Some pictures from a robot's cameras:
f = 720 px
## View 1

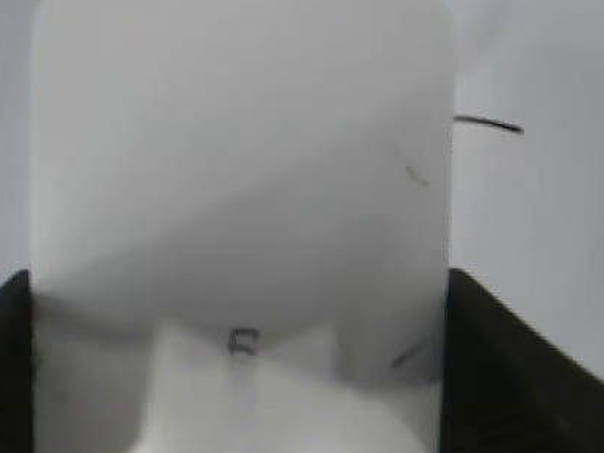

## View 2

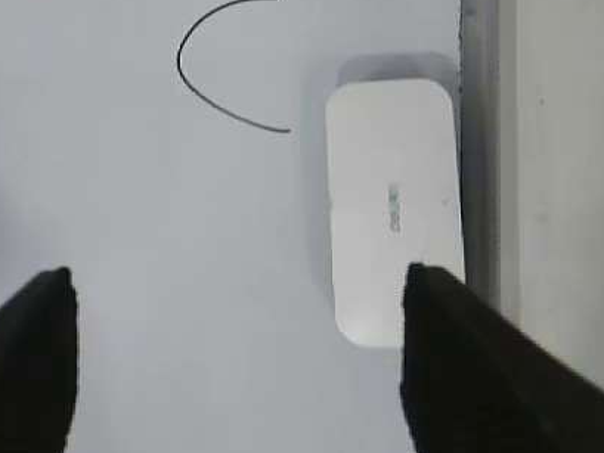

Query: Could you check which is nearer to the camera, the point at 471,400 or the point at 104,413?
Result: the point at 471,400
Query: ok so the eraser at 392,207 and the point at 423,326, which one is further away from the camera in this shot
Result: the eraser at 392,207
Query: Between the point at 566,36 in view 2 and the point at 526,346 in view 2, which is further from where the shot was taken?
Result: the point at 566,36 in view 2
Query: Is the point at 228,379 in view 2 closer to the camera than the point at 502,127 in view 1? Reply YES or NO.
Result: NO
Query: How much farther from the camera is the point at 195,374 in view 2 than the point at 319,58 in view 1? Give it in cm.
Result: 29.4 cm
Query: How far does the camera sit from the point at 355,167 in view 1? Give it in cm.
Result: roughly 10.4 cm
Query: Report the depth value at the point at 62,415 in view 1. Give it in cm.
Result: roughly 10.7 cm
